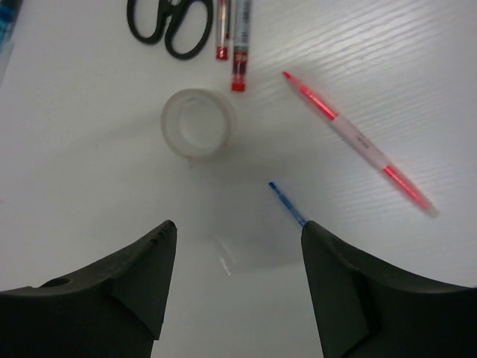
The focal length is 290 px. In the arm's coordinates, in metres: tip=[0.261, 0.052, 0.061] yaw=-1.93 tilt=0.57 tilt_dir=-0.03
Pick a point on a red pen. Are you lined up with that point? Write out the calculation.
Red pen: at (358, 142)
Going straight down, the gripper lands at: (259, 181)
Gap right in the picture ≈ 0.066 m
Gap up in the picture ≈ 0.032 m
Picture right, in the arm's axes = (cos(yaw), sin(yaw)) = (cos(-1.93), sin(-1.93)) = (-0.352, -0.936)
Picture up, in the arm's axes = (-sin(yaw), cos(yaw)) = (0.936, -0.352)
Move = gap right × picture right + gap up × picture up = 0.066 × (-0.352, -0.936) + 0.032 × (0.936, -0.352) = (0.007, -0.073) m
New position = tip + move = (0.261, 0.052) + (0.007, -0.073) = (0.268, -0.021) m
Distance to move = √(0.007² + (-0.073)²) = 0.073 m
Lined up (within 0.02 m)? 0.073 ≥ 0.02, so no
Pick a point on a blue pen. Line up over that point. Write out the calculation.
Blue pen: at (287, 203)
Going straight down, the gripper lands at: (259, 181)
Gap right in the picture ≈ 0.021 m
Gap up in the picture ≈ -0.016 m
Picture right, in the arm's axes = (cos(yaw), sin(yaw)) = (cos(-1.93), sin(-1.93)) = (-0.352, -0.936)
Picture up, in the arm's axes = (-sin(yaw), cos(yaw)) = (0.936, -0.352)
Move = gap right × picture right + gap up × picture up = 0.021 × (-0.352, -0.936) + (-0.016) × (0.936, -0.352) = (-0.022, -0.014) m
New position = tip + move = (0.261, 0.052) + (-0.022, -0.014) = (0.239, 0.038) m
Distance to move = √((-0.022)² + (-0.014)²) = 0.026 m
Lined up to begin with (within 0.02 m)? 0.026 ≥ 0.02, so no
